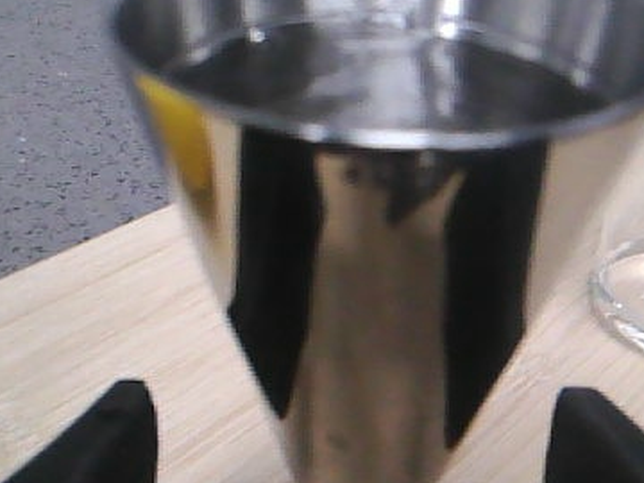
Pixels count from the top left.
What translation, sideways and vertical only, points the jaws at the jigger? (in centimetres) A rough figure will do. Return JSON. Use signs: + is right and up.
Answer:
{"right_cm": 0, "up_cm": 5}
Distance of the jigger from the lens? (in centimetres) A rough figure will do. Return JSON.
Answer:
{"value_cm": 8}
